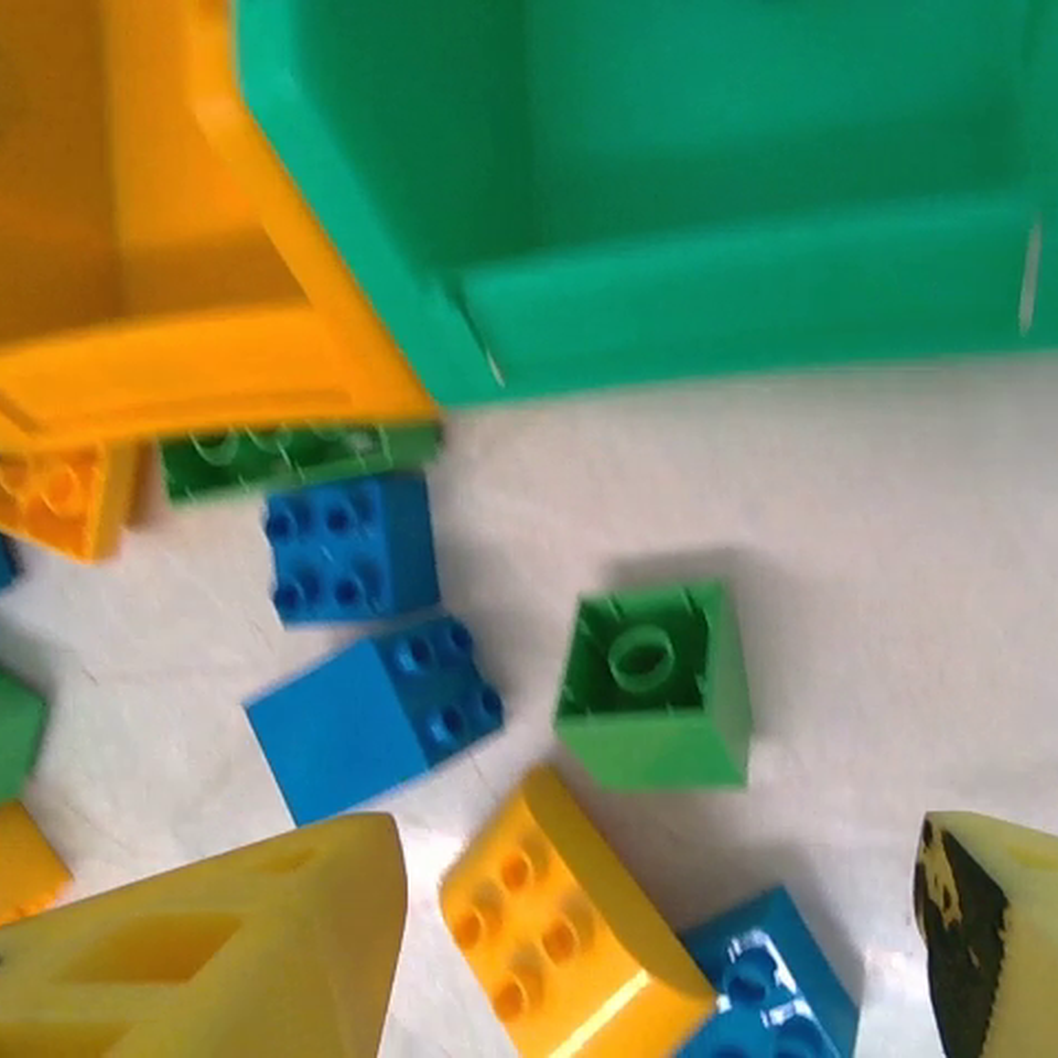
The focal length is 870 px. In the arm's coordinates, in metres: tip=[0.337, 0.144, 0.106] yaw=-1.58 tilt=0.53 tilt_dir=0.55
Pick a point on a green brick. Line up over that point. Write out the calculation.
Green brick: pixel (651, 710)
Spot straight below the gripper: (787, 690)
Gap right in the picture ~ -0.023 m
Gap up in the picture ~ -0.001 m
Picture right, in the arm's axes = (cos(yaw), sin(yaw)) = (cos(-1.58), sin(-1.58)) = (-0.009, -1.000)
Picture up, in the arm's axes = (-sin(yaw), cos(yaw)) = (1.000, -0.009)
Move = gap right * picture right + gap up * picture up = -0.023 * (-0.009, -1.000) + (-0.001) * (1.000, -0.009) = (-0.001, 0.023) m
New position = tip + move = (0.337, 0.144) + (-0.001, 0.023) = (0.336, 0.167) m
Distance to move = sqrt((-0.001)**2 + 0.023**2) = 0.023 m
Lined up already (within 0.02 m)? 0.023 >= 0.02, so no
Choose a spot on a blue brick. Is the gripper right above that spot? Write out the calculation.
Blue brick: pixel (783, 1003)
Spot straight below the gripper: (787, 690)
Gap right in the picture ~ 0.002 m
Gap up in the picture ~ -0.058 m
Picture right, in the arm's axes = (cos(yaw), sin(yaw)) = (cos(-1.58), sin(-1.58)) = (-0.009, -1.000)
Picture up, in the arm's axes = (-sin(yaw), cos(yaw)) = (1.000, -0.009)
Move = gap right * picture right + gap up * picture up = 0.002 * (-0.009, -1.000) + (-0.058) * (1.000, -0.009) = (-0.058, -0.001) m
New position = tip + move = (0.337, 0.144) + (-0.058, -0.001) = (0.279, 0.143) m
Distance to move = sqrt((-0.058)**2 + (-0.001)**2) = 0.058 m
Lined up (within 0.02 m)? 0.058 >= 0.02, so no
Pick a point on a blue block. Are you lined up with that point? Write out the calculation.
Blue block: pixel (369, 721)
Spot straight below the gripper: (787, 690)
Gap right in the picture ~ -0.081 m
Gap up in the picture ~ -0.005 m
Picture right, in the arm's axes = (cos(yaw), sin(yaw)) = (cos(-1.58), sin(-1.58)) = (-0.009, -1.000)
Picture up, in the arm's axes = (-sin(yaw), cos(yaw)) = (1.000, -0.009)
Move = gap right * picture right + gap up * picture up = -0.081 * (-0.009, -1.000) + (-0.005) * (1.000, -0.009) = (-0.004, 0.081) m
New position = tip + move = (0.337, 0.144) + (-0.004, 0.081) = (0.333, 0.225) m
Distance to move = sqrt((-0.004)**2 + 0.081**2) = 0.081 m
Lined up (within 0.02 m)? 0.081 >= 0.02, so no
